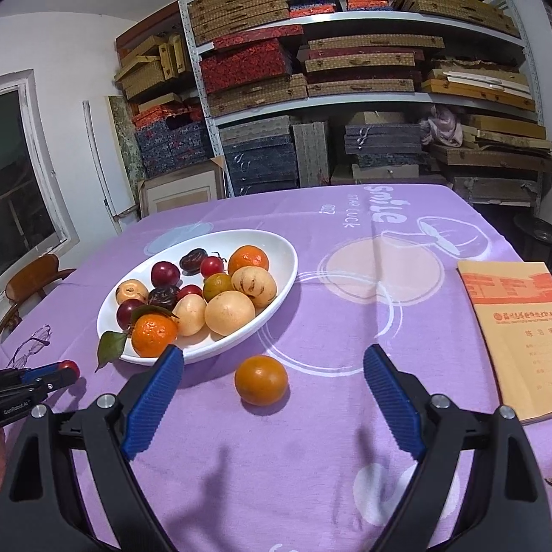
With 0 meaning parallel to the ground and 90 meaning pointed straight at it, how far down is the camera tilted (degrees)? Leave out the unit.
32
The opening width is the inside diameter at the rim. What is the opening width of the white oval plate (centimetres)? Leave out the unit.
25.6
